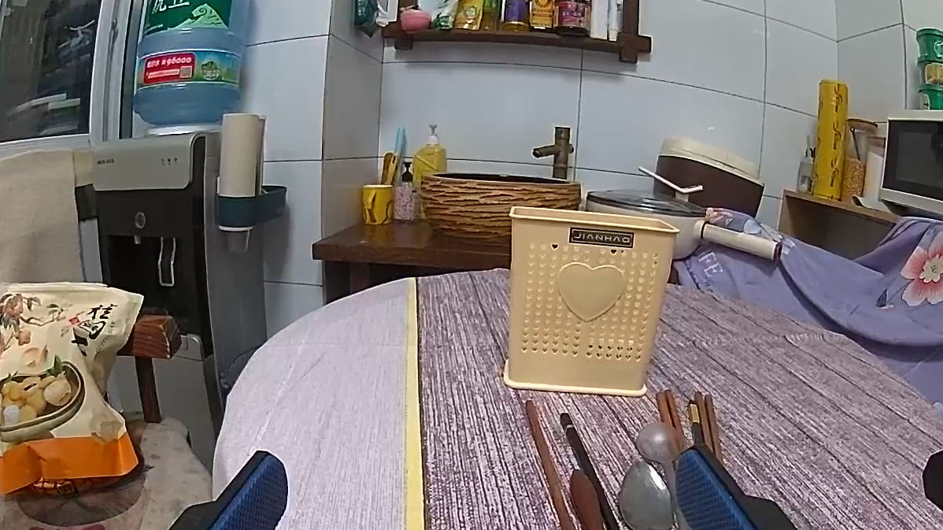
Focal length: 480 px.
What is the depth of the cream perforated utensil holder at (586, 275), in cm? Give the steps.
Real size ≈ 13.0 cm
Edge pixels: (510, 296), (659, 307)
Size in the image = √((659 - 510)² + (307 - 296)²) = 149 px
Distance from the camera = focal length × real size / size in the image = 480 × 13.0 / 149 = 41.9 cm
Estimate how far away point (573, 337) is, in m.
0.416
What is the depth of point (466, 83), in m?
1.316
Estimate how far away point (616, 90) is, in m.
1.280
